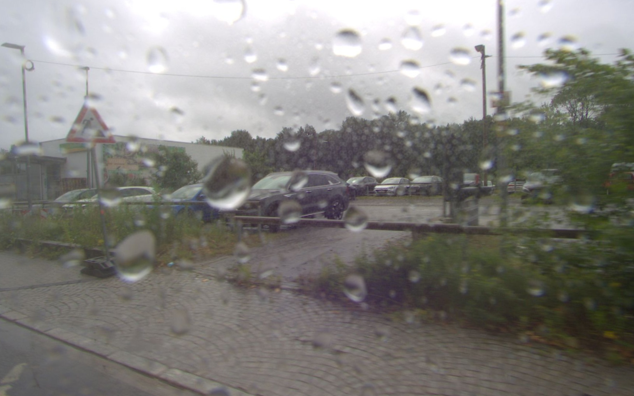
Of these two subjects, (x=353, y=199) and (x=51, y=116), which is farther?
(x=353, y=199)

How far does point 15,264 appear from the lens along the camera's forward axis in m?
8.18

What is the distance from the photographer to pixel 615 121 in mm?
3492

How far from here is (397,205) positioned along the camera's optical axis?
1962 cm

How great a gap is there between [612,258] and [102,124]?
7483 mm

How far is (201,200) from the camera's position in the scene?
43.1ft

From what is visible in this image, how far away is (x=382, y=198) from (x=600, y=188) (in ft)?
72.5

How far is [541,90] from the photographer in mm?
3643

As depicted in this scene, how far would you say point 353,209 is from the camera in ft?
58.5

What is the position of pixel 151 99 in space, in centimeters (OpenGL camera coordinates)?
(-302, 173, -699)

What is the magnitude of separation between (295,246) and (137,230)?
3462mm

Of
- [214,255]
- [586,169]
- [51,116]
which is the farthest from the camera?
[214,255]

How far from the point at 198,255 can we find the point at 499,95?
6.09 m

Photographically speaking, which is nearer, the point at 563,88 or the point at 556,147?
the point at 563,88

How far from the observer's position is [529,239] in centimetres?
401

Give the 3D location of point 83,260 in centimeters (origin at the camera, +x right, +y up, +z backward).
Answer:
(-484, -125, -805)

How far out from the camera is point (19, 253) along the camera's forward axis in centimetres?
924

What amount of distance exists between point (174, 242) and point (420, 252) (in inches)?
220

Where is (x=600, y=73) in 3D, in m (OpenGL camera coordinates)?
(2.67, 1.13, -3.54)

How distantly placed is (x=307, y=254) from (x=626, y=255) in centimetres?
526

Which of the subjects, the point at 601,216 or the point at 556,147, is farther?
the point at 556,147

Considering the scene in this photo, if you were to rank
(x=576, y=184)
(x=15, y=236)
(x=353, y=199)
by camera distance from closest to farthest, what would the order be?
(x=576, y=184), (x=15, y=236), (x=353, y=199)

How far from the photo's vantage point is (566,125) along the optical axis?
417cm
